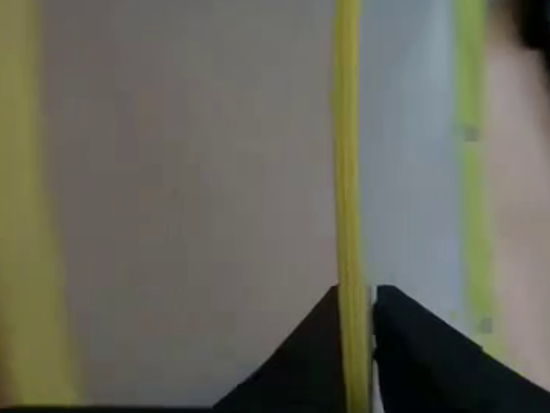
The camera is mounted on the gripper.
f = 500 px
- camera to point (110, 193) distance pls
Tell me briefly.
- Point (110, 193) sits about 16.2 cm away.
- Distance of point (127, 360) relative to point (544, 383)? Tell me briefly.
- Approximately 28.5 cm.
- What's the as-the-crow-flies distance from point (34, 143) to point (460, 219)? Tell me briefly.
- I'd say 22.6 cm.
- Which has more distance from the camera: point (184, 92) or point (378, 338)? Tell me briefly.
- Point (184, 92) is further away.
- From this vantage point, how far off is point (460, 219)? Tell me briefly.
- Roughly 28.5 cm.
- Could you figure out which of point (127, 360) and point (544, 383) is farther away? Tell me briefly.
- Point (544, 383) lies farther out.
